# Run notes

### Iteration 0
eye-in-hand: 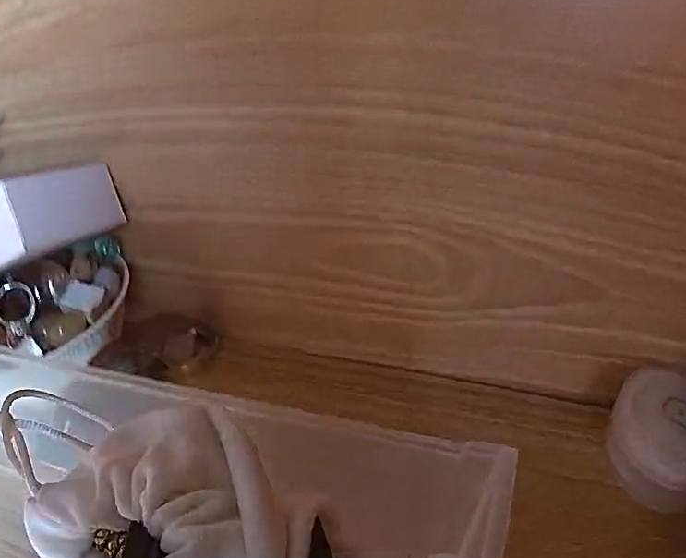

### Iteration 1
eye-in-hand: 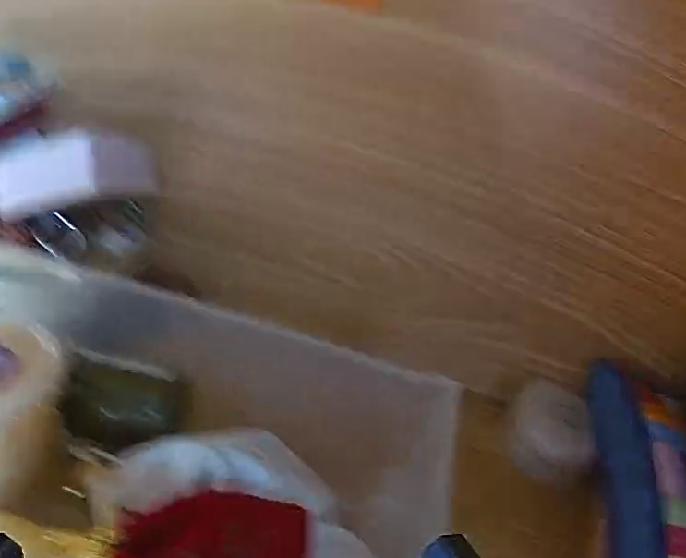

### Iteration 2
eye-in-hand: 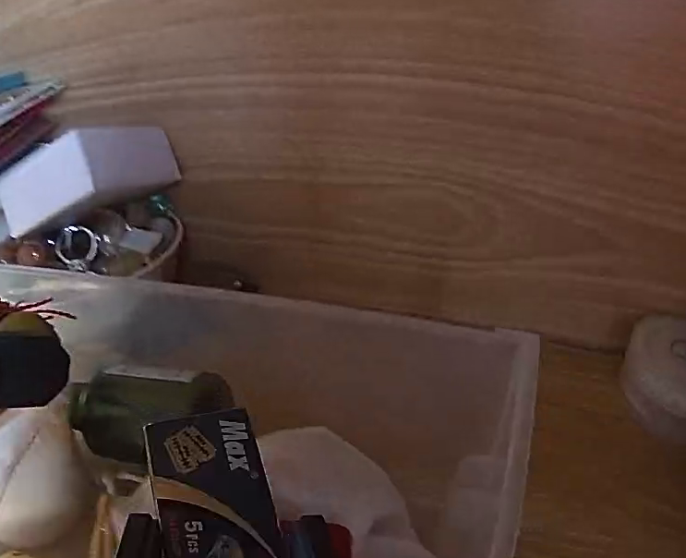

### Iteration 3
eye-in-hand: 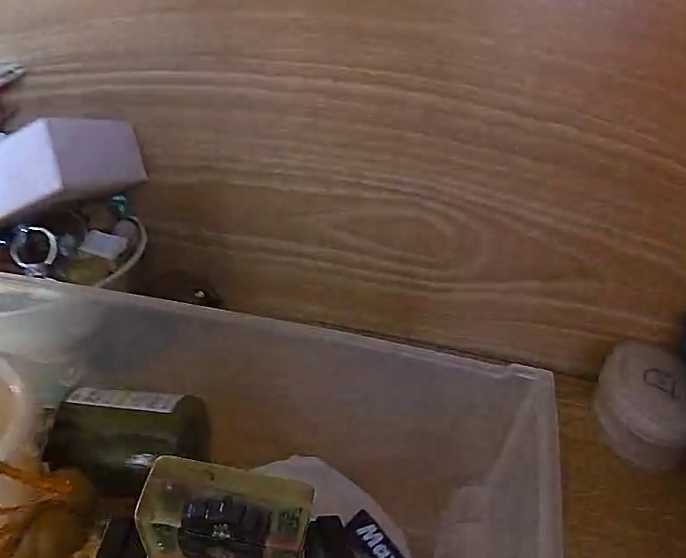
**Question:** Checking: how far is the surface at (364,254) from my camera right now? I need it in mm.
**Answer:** 284 mm

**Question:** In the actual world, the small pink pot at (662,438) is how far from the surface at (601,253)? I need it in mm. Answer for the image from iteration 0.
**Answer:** 86 mm

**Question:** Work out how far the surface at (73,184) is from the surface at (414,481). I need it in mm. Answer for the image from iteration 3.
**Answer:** 184 mm

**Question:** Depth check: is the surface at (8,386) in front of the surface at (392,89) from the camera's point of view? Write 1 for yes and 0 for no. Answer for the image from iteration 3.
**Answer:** 1

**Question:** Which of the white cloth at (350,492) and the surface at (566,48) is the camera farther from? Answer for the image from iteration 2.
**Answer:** The surface at (566,48)

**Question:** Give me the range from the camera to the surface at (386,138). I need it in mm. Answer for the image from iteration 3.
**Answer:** 252 mm

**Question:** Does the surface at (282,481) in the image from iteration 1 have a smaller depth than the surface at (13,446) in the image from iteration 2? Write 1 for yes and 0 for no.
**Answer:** 0

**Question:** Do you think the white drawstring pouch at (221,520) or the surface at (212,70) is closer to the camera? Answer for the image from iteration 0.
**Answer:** The white drawstring pouch at (221,520)

